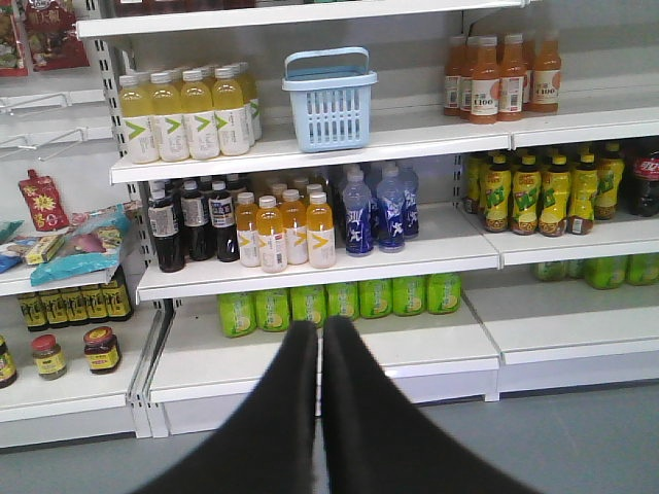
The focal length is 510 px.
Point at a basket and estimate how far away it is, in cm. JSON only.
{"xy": [330, 97], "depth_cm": 105.4}
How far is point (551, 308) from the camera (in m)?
1.463
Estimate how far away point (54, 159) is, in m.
1.421
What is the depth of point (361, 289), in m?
1.451
